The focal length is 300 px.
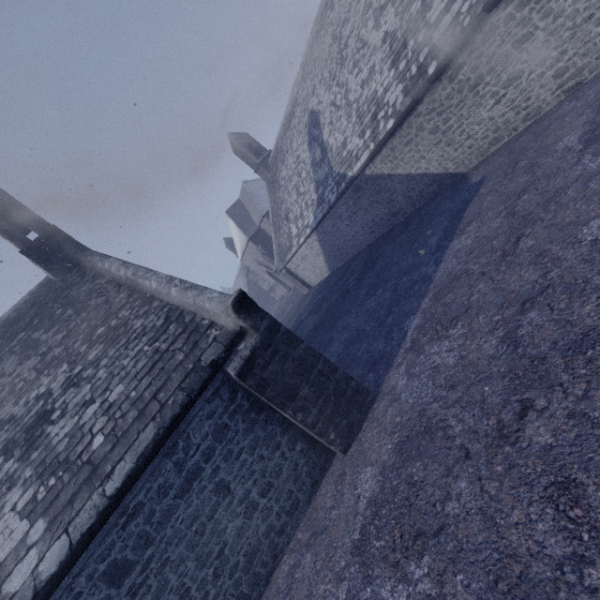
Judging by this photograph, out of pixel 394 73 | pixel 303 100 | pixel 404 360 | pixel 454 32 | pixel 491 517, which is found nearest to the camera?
pixel 491 517

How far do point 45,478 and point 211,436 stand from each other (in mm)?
2852

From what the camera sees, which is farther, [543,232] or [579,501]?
[543,232]

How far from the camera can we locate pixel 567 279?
380 centimetres

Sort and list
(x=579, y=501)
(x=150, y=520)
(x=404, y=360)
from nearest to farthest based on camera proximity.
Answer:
(x=579, y=501) → (x=150, y=520) → (x=404, y=360)

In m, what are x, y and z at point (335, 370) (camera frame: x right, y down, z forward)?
(0.66, 1.33, 5.63)

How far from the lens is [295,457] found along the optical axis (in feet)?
17.8

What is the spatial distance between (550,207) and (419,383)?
369 centimetres

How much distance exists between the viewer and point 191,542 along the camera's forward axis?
4684mm

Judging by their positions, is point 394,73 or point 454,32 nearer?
point 454,32

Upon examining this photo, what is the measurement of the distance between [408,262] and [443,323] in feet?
13.4

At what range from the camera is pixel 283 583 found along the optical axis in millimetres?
4578

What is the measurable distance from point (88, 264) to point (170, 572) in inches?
338

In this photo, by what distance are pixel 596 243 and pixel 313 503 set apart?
5.73 metres

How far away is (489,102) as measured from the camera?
827 centimetres

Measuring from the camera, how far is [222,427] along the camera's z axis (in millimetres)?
5168

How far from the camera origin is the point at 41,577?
4.02 meters

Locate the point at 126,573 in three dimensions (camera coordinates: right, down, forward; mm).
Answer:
(-2529, 3975, 4363)

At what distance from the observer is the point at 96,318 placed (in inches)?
295

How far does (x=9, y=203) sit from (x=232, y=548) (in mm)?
12162

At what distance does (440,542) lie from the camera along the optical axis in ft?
9.96

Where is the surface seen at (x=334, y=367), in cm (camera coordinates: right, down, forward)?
(64, 128, 564)

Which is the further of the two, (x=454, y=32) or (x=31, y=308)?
(x=31, y=308)
